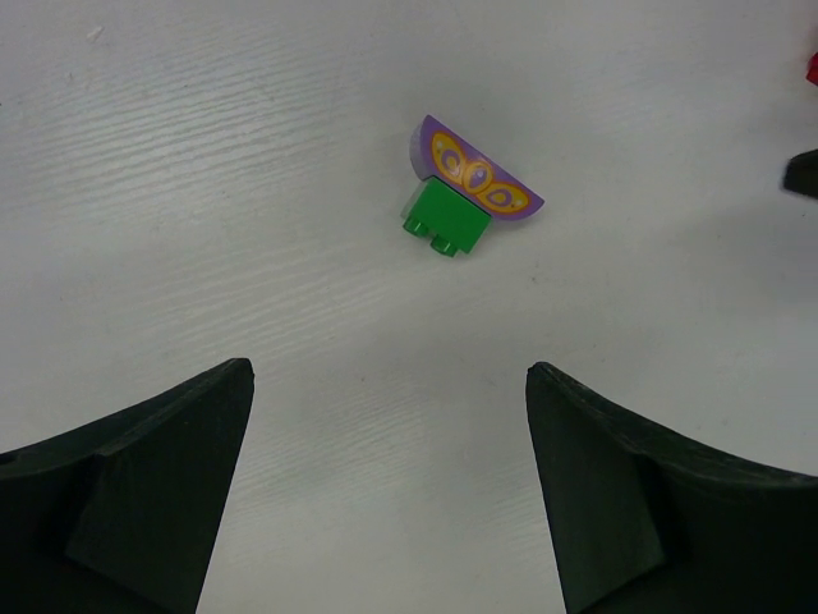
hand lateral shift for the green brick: Right 2 centimeters
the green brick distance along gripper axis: 9 centimeters
